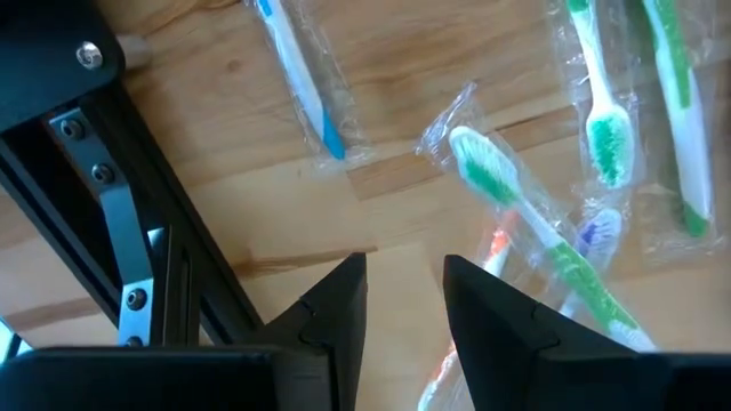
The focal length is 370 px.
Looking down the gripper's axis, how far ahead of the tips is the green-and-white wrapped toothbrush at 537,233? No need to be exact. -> 45 millimetres
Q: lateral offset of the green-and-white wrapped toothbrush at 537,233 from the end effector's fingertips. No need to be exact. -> Right by 60 millimetres
